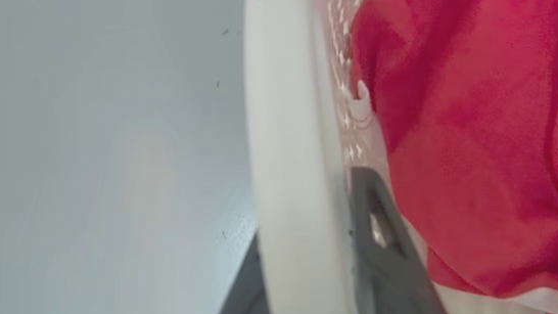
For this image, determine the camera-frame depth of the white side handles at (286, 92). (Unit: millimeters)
Approximately 67 mm.
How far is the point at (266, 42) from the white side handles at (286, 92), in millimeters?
Approximately 8 mm.
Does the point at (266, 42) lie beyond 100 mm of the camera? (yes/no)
No.
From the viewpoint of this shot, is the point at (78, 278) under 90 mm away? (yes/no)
No.
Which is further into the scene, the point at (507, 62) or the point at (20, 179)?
The point at (20, 179).
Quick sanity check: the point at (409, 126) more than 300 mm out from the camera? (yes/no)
No.
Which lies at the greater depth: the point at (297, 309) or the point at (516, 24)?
The point at (516, 24).
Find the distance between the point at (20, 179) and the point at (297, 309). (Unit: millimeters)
Approximately 201 mm.
